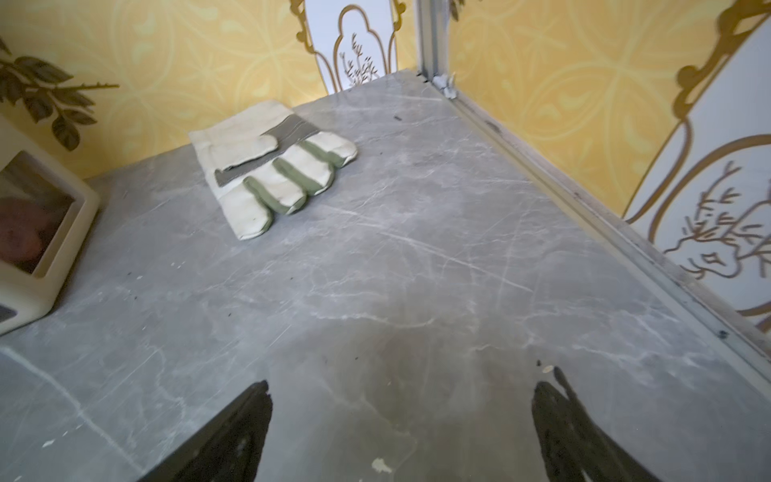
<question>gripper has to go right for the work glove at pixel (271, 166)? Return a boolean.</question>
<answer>False</answer>
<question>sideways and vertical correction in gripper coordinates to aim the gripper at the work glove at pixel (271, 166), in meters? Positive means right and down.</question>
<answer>(-0.135, -0.025)</answer>
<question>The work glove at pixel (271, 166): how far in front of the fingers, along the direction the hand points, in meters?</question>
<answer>0.236</answer>
